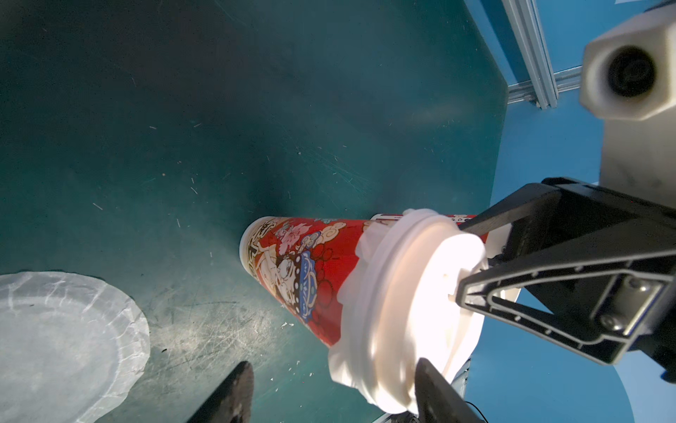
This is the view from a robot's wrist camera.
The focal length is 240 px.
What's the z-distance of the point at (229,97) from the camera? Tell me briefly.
I'd say 196 mm.
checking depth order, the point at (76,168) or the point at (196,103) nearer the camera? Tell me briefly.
That would be the point at (76,168).
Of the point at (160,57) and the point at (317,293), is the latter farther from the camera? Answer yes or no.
No.
